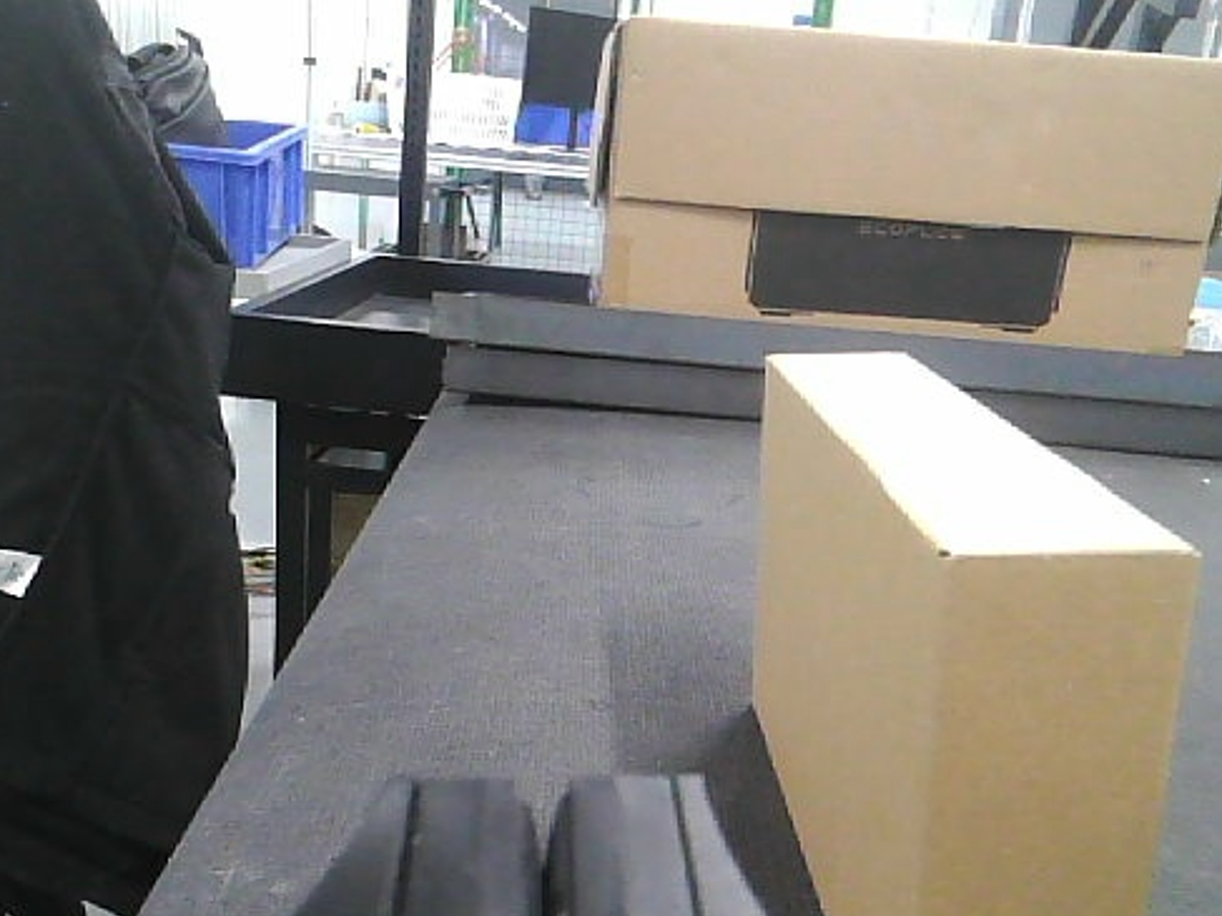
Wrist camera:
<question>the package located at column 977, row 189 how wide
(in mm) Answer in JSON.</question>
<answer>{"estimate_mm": 221}</answer>
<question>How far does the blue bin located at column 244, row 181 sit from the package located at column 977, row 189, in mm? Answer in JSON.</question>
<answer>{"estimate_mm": 1087}</answer>
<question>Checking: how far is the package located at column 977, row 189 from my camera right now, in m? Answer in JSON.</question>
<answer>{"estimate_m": 0.975}</answer>
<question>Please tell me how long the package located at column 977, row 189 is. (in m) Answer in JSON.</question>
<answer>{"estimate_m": 0.487}</answer>
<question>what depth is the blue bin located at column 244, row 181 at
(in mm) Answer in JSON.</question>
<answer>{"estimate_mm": 1733}</answer>
